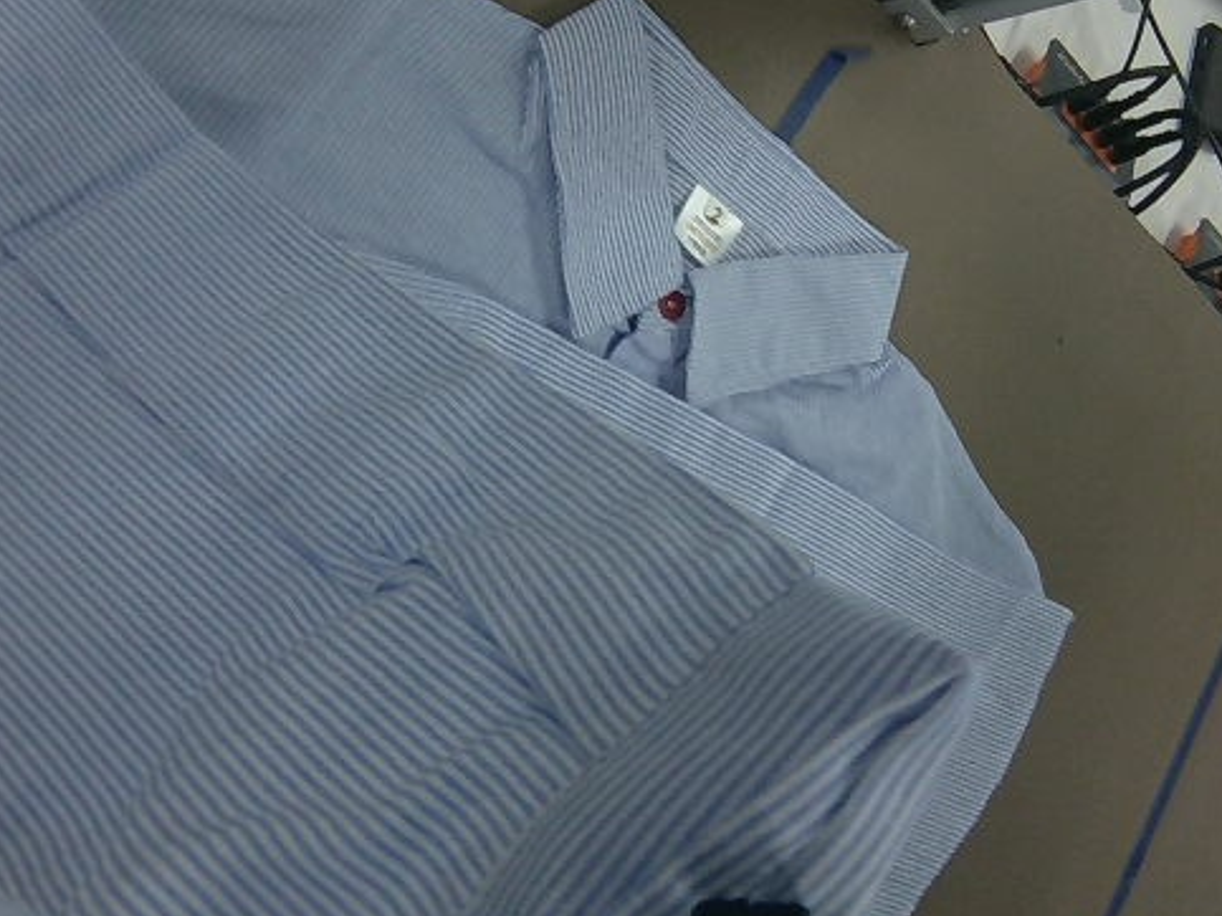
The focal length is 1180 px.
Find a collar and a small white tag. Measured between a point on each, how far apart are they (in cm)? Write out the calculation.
Collar: pixel (800, 302), depth ≈ 46.9 cm
Small white tag: pixel (704, 226), depth ≈ 44.9 cm
Gap across the image ≈ 4.8 cm
Depth gap = 46.9 − 44.9 = 2.0 cm
Distance = √(gap across the image² + depth gap²) = √(4.8² + 2.0²) = 5.2 cm
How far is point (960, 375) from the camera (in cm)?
52.9
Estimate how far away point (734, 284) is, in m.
0.454
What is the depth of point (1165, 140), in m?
0.661
